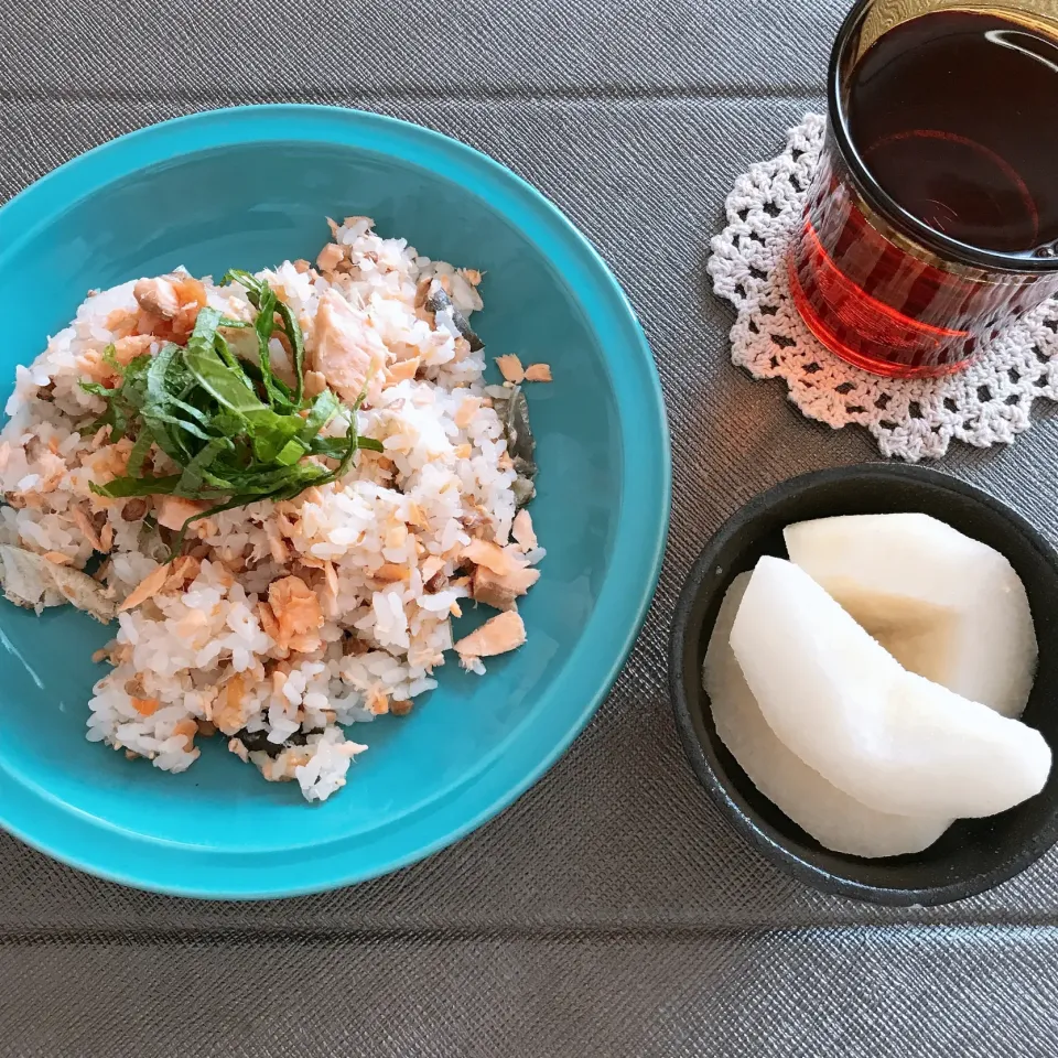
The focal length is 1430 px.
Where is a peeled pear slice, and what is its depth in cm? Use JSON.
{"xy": [789, 767], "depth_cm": 37.2}
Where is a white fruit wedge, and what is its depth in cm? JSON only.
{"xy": [874, 709], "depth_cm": 34.6}
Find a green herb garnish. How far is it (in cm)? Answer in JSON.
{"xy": [224, 416], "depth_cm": 38.7}
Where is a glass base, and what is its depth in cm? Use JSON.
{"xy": [855, 354], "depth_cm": 43.5}
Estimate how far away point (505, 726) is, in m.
0.396
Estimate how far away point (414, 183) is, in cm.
43.1
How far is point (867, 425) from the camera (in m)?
0.435
